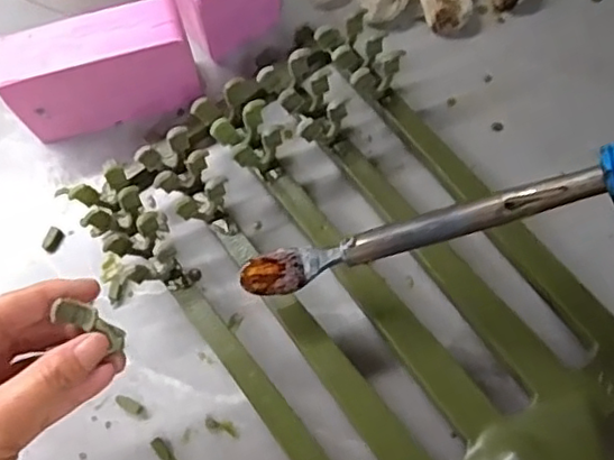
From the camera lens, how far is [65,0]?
0.419 m

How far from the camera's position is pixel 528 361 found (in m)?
0.353

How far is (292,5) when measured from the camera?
0.462 metres

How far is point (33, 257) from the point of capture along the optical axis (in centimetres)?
41.5

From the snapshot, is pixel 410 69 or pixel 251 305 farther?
pixel 410 69

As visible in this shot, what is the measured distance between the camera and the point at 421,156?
413mm

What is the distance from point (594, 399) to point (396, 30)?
263 mm

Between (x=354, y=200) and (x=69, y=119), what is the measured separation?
0.180 meters

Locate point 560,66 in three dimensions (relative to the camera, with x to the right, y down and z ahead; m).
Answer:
(0.162, -0.103, 0.456)

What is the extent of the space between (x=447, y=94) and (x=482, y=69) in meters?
0.029

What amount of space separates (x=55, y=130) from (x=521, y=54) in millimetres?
298

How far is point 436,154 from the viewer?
41.0cm

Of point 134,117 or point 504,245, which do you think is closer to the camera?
point 504,245

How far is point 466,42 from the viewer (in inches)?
18.00

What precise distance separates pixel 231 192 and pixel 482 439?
0.205m

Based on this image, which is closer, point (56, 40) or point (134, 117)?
point (56, 40)

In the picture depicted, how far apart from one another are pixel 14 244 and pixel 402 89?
261mm

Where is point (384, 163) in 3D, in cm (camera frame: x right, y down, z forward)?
(4.8, -4.1, 43.3)

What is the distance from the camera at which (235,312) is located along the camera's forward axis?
40.0 centimetres

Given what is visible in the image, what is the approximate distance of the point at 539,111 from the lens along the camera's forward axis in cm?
44.3

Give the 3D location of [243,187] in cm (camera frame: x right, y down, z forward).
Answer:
(-4.0, -2.5, 42.7)
